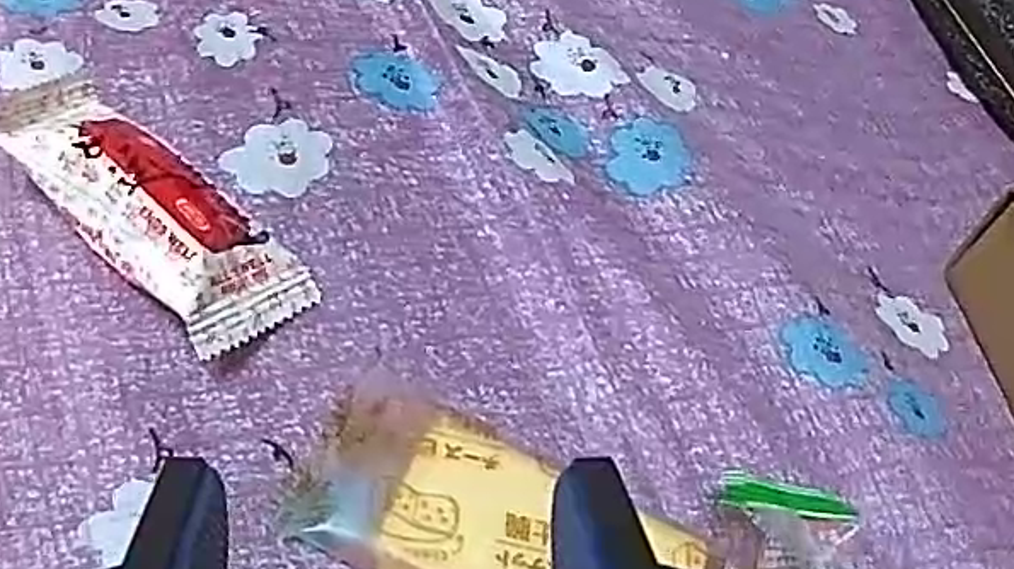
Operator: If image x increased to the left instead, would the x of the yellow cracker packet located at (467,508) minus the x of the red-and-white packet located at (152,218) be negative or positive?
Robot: Negative
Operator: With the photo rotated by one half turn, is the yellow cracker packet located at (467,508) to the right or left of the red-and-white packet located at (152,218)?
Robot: Left
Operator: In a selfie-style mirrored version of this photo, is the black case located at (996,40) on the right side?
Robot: No
